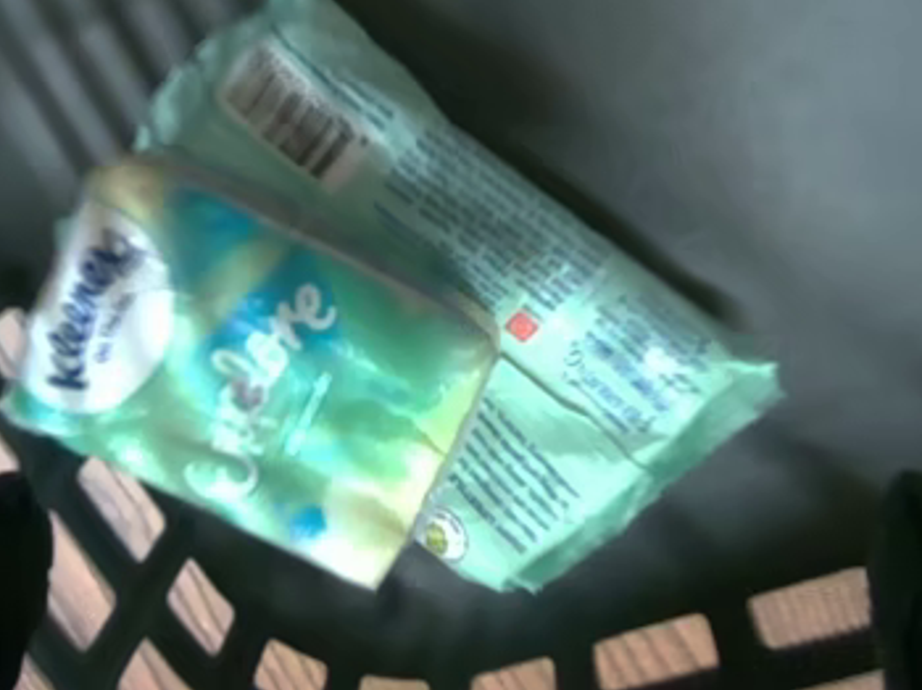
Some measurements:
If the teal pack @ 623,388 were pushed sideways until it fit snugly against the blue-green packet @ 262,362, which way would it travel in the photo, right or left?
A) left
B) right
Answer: A)
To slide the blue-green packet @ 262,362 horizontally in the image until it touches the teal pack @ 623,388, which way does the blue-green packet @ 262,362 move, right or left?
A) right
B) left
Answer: A)
